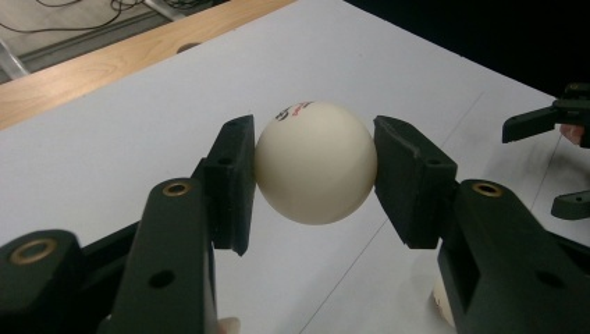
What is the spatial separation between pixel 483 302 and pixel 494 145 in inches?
12.46

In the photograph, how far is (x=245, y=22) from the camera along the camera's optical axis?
1.538ft

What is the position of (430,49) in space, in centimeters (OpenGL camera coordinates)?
(19.7, 17.1, -43.6)

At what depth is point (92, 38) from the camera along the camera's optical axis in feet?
5.15

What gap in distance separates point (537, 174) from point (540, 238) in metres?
0.30

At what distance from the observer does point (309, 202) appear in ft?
0.32

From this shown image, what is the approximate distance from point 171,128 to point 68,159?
87mm

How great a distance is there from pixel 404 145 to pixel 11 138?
1.085 feet

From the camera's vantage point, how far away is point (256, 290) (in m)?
0.20

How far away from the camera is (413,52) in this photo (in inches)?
16.72

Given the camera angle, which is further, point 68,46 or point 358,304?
point 68,46

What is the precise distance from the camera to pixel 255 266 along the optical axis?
8.43 inches

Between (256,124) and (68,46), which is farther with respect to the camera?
(68,46)

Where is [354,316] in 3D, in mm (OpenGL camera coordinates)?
(40, -100, -200)

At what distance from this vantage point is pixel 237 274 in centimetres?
20.9

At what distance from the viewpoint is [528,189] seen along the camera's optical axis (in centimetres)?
28.5

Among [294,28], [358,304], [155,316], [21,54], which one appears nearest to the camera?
[155,316]
